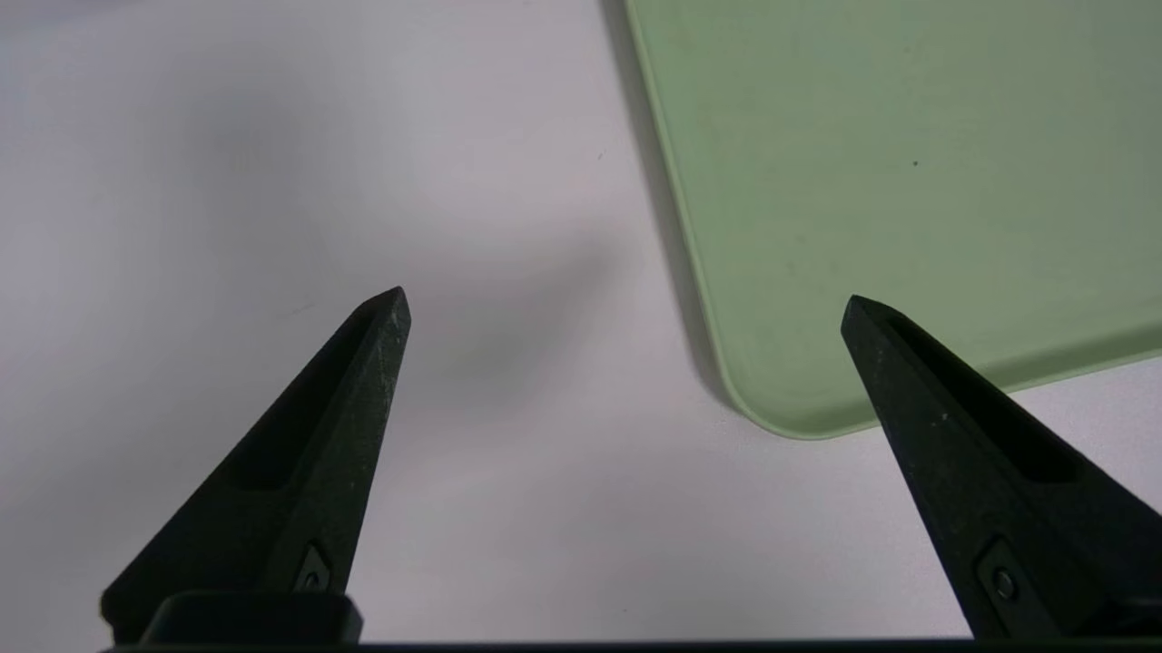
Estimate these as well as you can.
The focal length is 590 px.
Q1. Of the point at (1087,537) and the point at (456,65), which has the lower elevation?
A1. the point at (456,65)

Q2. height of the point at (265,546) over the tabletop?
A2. around 16.1 cm

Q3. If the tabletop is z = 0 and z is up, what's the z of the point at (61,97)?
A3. around 0.0 cm

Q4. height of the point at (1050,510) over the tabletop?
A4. around 15.3 cm

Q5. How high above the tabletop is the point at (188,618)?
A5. around 17.0 cm

